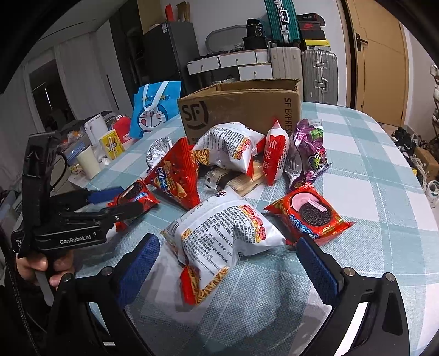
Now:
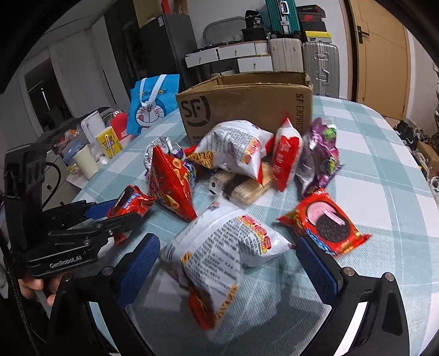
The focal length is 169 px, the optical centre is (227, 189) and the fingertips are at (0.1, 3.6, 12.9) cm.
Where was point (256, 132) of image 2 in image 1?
[247, 133]
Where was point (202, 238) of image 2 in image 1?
[203, 218]
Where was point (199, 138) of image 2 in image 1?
[197, 139]
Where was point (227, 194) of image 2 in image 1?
[221, 188]
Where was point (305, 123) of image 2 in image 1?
[294, 124]
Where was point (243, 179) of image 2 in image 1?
[236, 174]
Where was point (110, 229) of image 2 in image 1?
[116, 214]
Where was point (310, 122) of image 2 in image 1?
[297, 123]
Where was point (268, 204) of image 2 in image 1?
[258, 197]
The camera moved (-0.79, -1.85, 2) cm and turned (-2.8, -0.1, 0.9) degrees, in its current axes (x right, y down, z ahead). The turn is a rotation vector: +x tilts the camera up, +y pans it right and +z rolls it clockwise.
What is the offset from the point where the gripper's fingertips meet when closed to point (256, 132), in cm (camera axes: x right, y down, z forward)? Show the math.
In image 1: (247, 133)
Lens distortion: small
Without the rotation = (247, 133) rotated by (2.8, 0.1, -0.9) degrees = (247, 123)
Disparity in x = 247 - 256 = -9 px, too small to triangulate
Depth by eye ≈ 18.8 cm
Right of the camera ≈ 3.4 cm
Down from the camera ≈ -6.6 cm
Offset = (right, down, depth) - fingertips = (3.4, -6.6, 18.8) - (0.1, 3.6, 12.9) = (3.3, -10.2, 5.9) cm
Between the fingers? no
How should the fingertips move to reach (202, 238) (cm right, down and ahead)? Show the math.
In image 1: (203, 218)
Lens distortion: small
Without the rotation = (203, 218) rotated by (2.8, 0.1, -0.9) degrees = (204, 210)
Disparity in y = 210 - 238 = -28 px
Pixels from centre = 210 - 189 = 21 px
Depth = (focal length × move down - pixels from centre × move ahead) / disparity = (169 × (-1.85) - 21 × 2) / (-28) = (-312.65 - 42) / (-28) = -354.65 / (-28) = 12.7 cm
Right of the camera = (x - centre x) × depth / focal length = (202 - 227) × 12.7 / 169 = -1.9 cm
Down from the camera = (y - centre y) × depth / focal length = (238 - 189) × 12.7 / 169 = 3.7 cm
Offset = (right, down, depth) - fingertips = (-1.9, 3.7, 12.7) - (0.1, 3.6, 12.9) = (-2.0, 0.1, -0.2) cm
Between the fingers? yes
